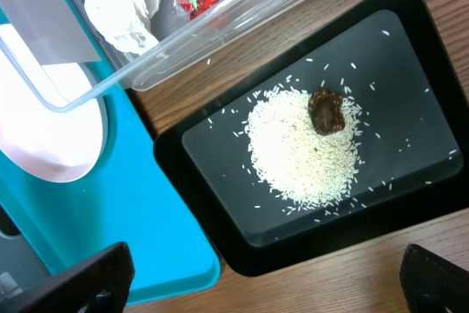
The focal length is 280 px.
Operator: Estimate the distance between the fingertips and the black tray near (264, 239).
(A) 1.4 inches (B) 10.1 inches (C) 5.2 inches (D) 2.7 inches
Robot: B
